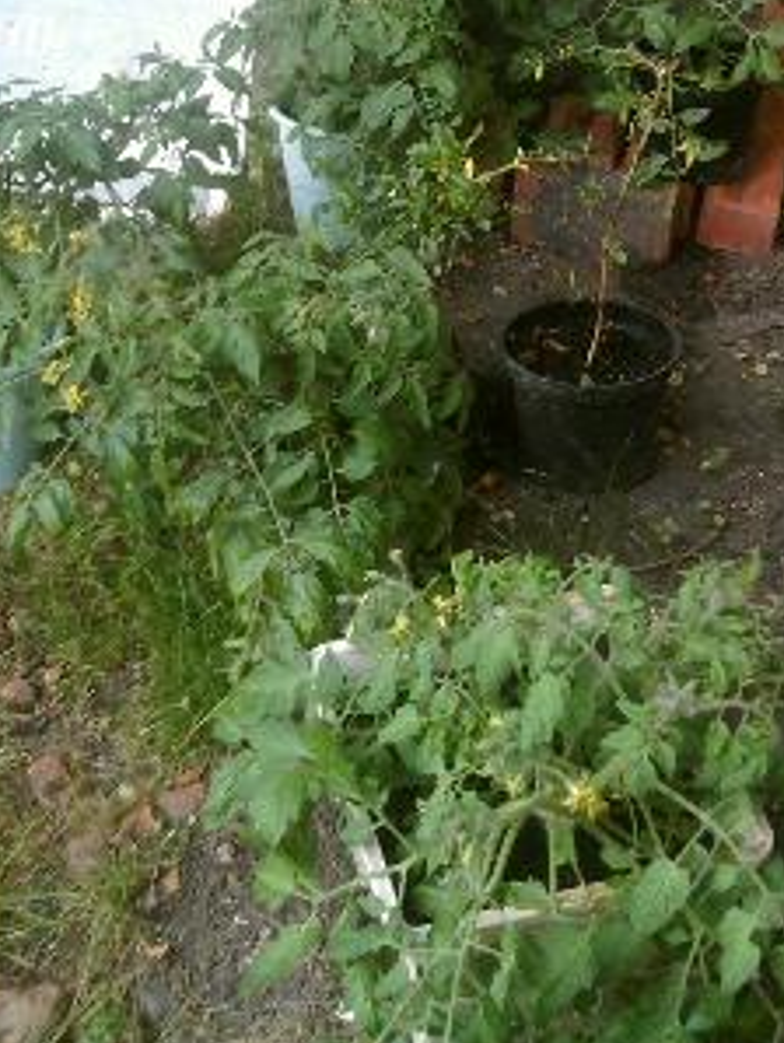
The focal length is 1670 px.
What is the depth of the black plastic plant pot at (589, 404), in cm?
273.8
